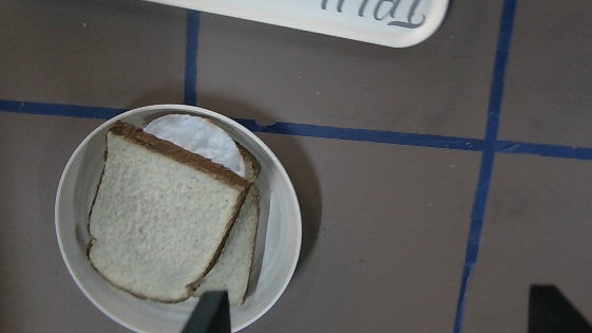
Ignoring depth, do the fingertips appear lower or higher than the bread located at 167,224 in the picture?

lower

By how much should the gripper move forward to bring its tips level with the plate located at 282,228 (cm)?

24.2cm

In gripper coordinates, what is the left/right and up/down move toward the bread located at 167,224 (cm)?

left 14.5cm, then down 4.5cm

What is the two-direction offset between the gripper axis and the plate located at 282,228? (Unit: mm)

left 60mm, then down 58mm

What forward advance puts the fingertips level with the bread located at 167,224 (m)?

0.212m

